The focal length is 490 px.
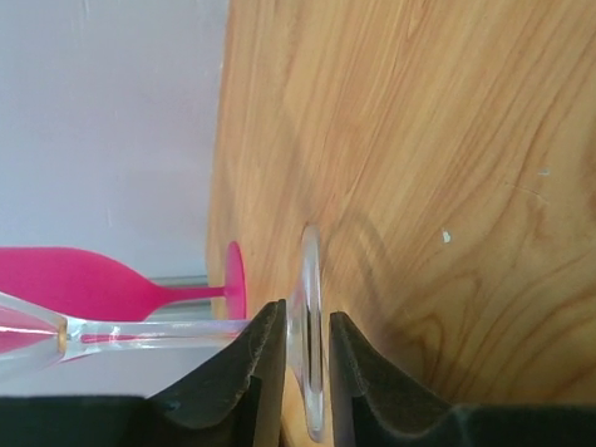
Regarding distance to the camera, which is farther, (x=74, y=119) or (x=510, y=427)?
(x=74, y=119)

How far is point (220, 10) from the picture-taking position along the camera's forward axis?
37.1cm

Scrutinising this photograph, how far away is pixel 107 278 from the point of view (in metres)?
0.327

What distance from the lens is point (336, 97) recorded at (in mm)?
173

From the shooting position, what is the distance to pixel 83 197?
0.465 m

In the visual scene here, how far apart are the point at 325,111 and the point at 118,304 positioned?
0.706ft

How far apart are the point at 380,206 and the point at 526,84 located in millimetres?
61

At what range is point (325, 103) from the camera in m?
0.182

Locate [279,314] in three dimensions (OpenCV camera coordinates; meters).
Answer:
(-0.005, 0.025, 0.131)

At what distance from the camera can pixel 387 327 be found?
13.9cm

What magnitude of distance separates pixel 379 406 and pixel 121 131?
402 millimetres

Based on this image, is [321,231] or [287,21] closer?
[321,231]

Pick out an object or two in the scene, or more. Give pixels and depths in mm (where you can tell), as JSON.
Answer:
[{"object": "pink glass", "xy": [87, 281]}, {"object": "wooden table", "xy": [501, 137], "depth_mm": 93}, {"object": "clear wine glass", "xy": [309, 263]}]

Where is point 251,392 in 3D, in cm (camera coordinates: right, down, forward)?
(-0.8, 2.8, 8.0)

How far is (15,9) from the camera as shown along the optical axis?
341 mm

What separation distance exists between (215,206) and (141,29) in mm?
165

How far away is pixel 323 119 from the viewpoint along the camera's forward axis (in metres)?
0.186

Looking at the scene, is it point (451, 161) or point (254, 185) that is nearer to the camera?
point (451, 161)
